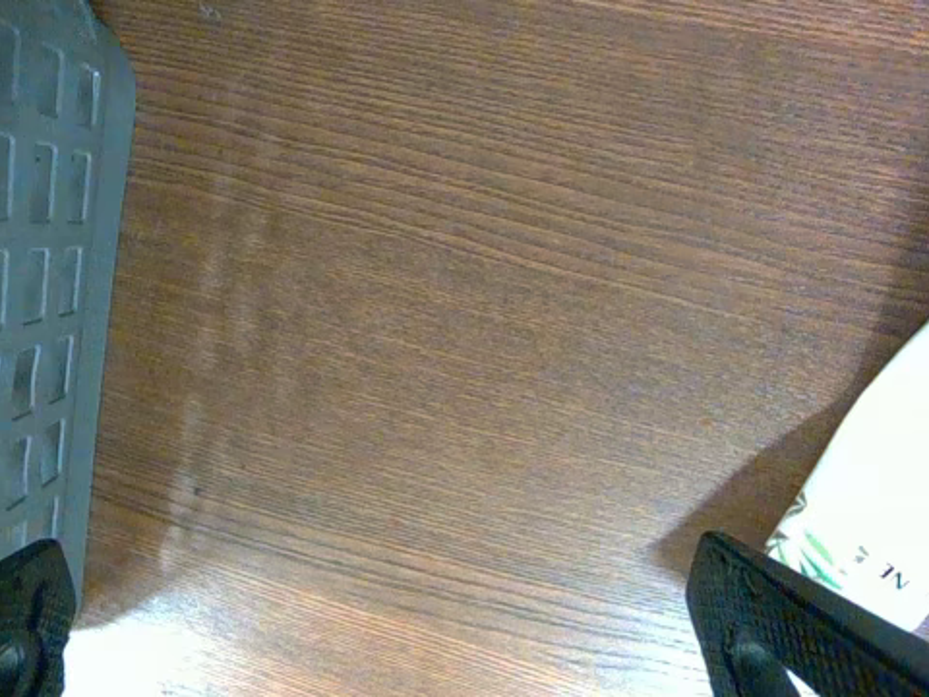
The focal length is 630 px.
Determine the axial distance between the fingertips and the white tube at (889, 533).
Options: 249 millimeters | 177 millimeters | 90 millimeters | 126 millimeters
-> 126 millimeters
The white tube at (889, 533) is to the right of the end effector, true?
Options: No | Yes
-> Yes
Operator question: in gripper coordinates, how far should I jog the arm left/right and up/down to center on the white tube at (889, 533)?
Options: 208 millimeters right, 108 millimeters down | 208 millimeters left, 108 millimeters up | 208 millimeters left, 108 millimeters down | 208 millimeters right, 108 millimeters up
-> 208 millimeters right, 108 millimeters down
